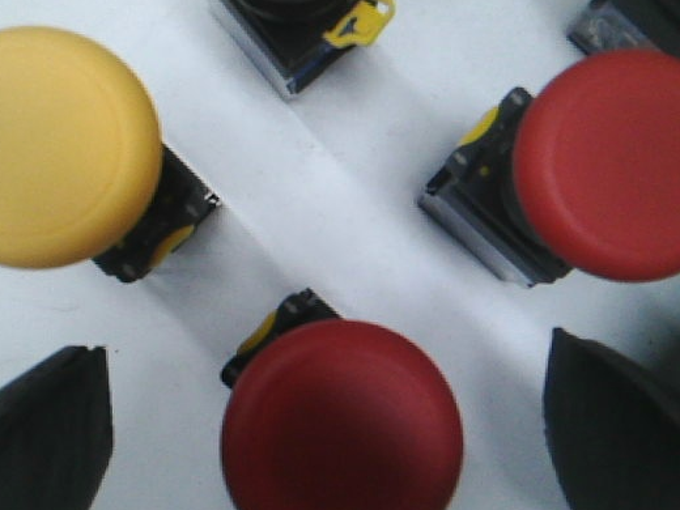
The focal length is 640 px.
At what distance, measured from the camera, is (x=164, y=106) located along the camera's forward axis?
0.173m

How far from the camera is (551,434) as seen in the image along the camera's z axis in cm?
10.5

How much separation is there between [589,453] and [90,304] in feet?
0.419

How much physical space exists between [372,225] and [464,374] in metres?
0.048

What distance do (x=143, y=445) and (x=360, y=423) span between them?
91 mm

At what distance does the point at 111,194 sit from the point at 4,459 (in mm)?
41

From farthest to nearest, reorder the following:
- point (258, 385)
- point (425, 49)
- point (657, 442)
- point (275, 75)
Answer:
point (425, 49) → point (275, 75) → point (258, 385) → point (657, 442)

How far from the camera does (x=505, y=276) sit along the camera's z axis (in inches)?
6.70

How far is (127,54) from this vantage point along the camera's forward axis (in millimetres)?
172

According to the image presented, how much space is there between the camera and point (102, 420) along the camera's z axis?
0.100m

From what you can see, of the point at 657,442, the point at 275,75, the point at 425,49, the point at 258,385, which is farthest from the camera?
the point at 425,49

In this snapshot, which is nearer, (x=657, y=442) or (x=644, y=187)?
(x=657, y=442)

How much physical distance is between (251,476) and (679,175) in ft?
0.270

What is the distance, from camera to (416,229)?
0.177m

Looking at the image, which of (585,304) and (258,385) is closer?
(258,385)

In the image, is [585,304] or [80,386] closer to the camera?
[80,386]

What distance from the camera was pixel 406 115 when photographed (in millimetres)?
177

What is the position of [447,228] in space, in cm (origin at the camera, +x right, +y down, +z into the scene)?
(2.9, -0.7, 17.2)

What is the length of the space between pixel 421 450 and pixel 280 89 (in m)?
0.103

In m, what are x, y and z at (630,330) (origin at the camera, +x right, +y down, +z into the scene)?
(0.080, 0.021, 0.180)

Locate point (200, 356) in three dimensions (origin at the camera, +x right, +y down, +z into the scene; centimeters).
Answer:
(-3.7, 2.7, 17.2)

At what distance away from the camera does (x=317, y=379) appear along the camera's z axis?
3.97 inches

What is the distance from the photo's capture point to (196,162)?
173mm
